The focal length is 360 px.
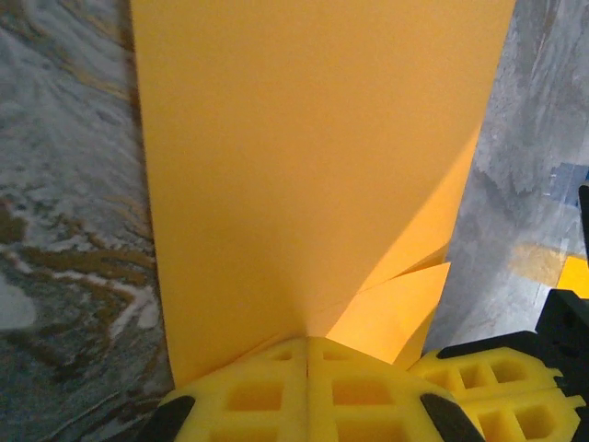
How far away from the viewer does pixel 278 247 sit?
0.077m

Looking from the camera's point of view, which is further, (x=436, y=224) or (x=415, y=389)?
(x=436, y=224)

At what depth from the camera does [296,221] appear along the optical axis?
3.08 inches

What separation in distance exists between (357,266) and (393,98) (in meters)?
0.044

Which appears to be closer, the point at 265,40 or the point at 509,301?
the point at 265,40

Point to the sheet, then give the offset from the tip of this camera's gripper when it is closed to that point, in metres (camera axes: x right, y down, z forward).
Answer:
(313,166), offset (0.002, -0.047, -0.016)

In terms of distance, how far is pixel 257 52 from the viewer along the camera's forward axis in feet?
0.200

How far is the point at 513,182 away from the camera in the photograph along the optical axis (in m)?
0.168

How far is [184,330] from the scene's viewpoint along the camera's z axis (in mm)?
68

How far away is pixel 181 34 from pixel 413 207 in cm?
8.0

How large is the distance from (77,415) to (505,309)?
0.770ft

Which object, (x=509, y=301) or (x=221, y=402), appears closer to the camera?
(x=221, y=402)

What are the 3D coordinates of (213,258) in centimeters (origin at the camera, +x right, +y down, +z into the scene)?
(-1.6, 0.7, 6.7)

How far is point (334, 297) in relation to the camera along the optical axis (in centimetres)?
9.5

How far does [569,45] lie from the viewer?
0.549ft

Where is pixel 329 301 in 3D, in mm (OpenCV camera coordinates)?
(8, 21, 94)

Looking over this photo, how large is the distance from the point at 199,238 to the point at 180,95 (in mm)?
24

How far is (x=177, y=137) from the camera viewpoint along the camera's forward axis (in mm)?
57
